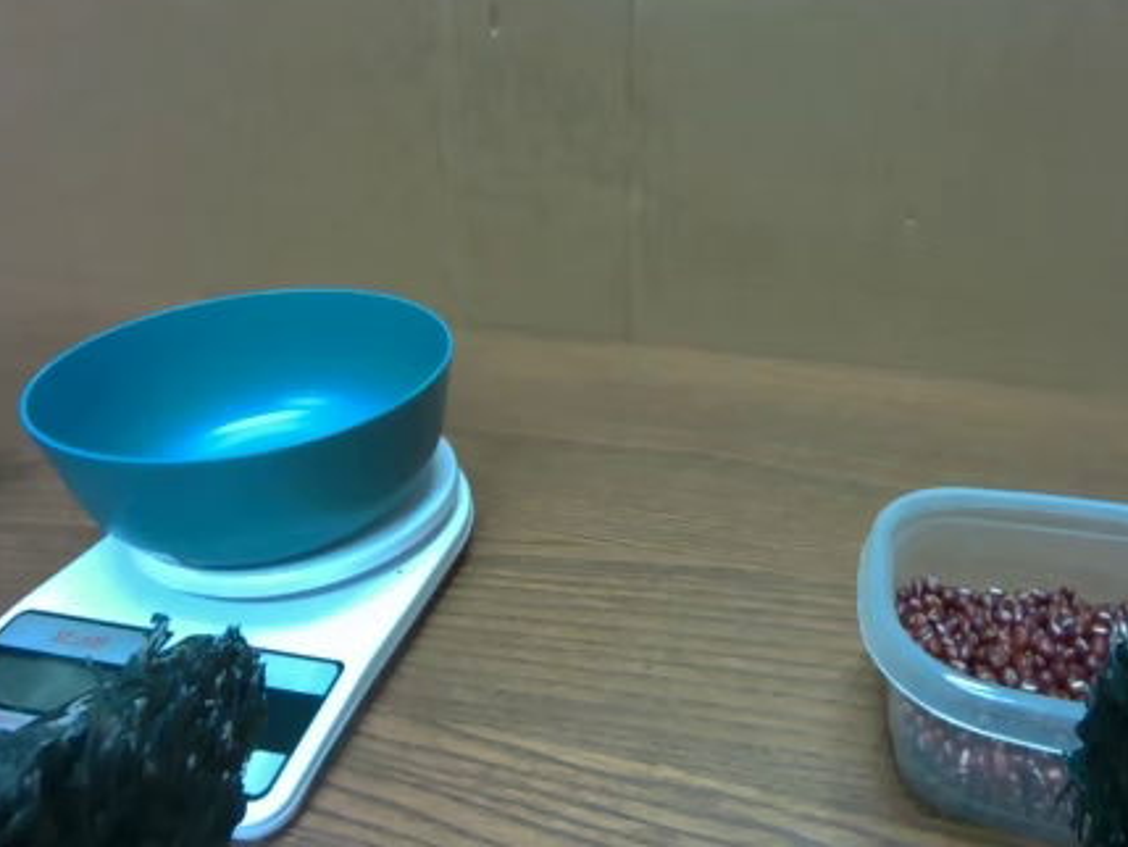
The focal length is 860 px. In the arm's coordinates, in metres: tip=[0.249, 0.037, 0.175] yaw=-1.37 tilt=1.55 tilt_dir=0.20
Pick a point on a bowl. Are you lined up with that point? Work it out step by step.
Bowl: pixel (235, 422)
Spot straight below the gripper: below the picture
Gap right in the picture ≈ -0.221 m
Gap up in the picture ≈ 0.299 m
Picture right, in the arm's axes = (cos(yaw), sin(yaw)) = (cos(-1.37), sin(-1.37)) = (0.199, -0.980)
Picture up, in the arm's axes = (-sin(yaw), cos(yaw)) = (0.980, 0.199)
Move = gap right · picture right + gap up · picture up = -0.221 · (0.199, -0.980) + 0.299 · (0.980, 0.199) = (0.249, 0.276) m
Target = tip + move = (0.249, 0.037) + (0.249, 0.276) = (0.498, 0.313) m
Length of the move = √(0.249² + 0.276²) = 0.372 m
Lined up (within 0.02 m)? 0.372 ≥ 0.02, so no
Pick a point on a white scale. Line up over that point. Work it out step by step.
White scale: pixel (329, 608)
Spot straight below the gripper: below the picture
Gap right in the picture ≈ -0.137 m
Gap up in the picture ≈ 0.194 m
Picture right, in the arm's axes = (cos(yaw), sin(yaw)) = (cos(-1.37), sin(-1.37)) = (0.199, -0.980)
Picture up, in the arm's axes = (-sin(yaw), cos(yaw)) = (0.980, 0.199)
Move = gap right · picture right + gap up · picture up = -0.137 · (0.199, -0.980) + 0.194 · (0.980, 0.199) = (0.163, 0.173) m
Target = tip + move = (0.249, 0.037) + (0.163, 0.173) = (0.412, 0.210) m
Length of the move = √(0.163² + 0.173²) = 0.238 m
Lined up to begin with (within 0.02 m)? 0.238 ≥ 0.02, so no
